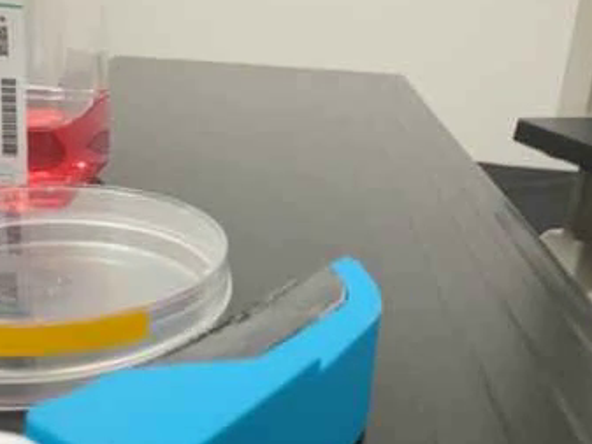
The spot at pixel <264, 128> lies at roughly 432 millimetres from the camera.
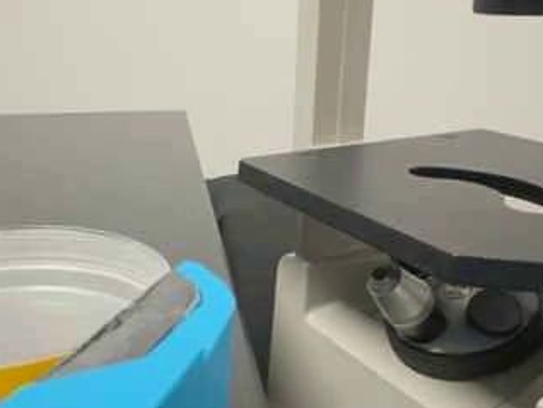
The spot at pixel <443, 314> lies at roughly 358 millimetres from the camera.
